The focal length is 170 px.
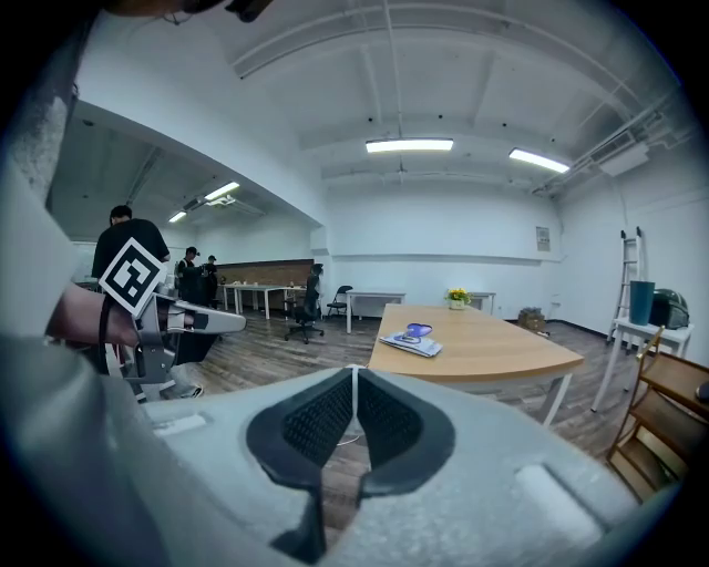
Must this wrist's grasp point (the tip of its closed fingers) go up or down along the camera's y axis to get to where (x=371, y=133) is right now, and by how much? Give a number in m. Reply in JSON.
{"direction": "up", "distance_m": 2.382}

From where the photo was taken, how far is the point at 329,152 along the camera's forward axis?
2.559m

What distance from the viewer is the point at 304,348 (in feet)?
7.187

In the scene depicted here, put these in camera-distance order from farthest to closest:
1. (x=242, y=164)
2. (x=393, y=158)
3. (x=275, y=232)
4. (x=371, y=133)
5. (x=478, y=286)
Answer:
1. (x=275, y=232)
2. (x=478, y=286)
3. (x=393, y=158)
4. (x=371, y=133)
5. (x=242, y=164)

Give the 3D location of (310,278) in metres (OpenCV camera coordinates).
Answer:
(-0.676, -0.095, 2.339)

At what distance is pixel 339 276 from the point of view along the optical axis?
148.24 inches

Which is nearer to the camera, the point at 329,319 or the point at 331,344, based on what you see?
the point at 331,344

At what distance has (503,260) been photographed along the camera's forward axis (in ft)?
9.499

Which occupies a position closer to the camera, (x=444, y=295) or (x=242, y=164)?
(x=242, y=164)

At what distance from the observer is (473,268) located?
10.124 ft

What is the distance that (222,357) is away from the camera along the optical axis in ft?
5.435

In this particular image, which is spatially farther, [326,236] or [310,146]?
[326,236]

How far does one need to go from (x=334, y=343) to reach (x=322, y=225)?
7.896 feet

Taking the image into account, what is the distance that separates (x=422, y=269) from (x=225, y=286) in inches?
196.19

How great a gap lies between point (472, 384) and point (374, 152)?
3476 millimetres

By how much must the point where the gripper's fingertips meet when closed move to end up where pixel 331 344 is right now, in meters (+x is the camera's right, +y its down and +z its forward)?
(-0.376, 0.823, 2.243)

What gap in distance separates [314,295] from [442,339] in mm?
2079

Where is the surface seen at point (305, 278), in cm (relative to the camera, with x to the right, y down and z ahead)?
(-125.3, -15.7, 386.2)

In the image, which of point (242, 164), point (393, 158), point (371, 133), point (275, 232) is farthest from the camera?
point (275, 232)

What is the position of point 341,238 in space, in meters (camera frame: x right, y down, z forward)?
(-0.356, -1.023, 3.584)

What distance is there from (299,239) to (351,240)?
4.296 feet

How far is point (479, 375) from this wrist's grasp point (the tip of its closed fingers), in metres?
0.466

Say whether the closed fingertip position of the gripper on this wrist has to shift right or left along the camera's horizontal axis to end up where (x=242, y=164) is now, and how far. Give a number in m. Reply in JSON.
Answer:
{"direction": "left", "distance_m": 1.275}

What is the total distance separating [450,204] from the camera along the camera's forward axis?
3031mm

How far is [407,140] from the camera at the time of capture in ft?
5.684

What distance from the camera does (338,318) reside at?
382.0 cm

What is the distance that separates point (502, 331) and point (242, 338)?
3.131 m
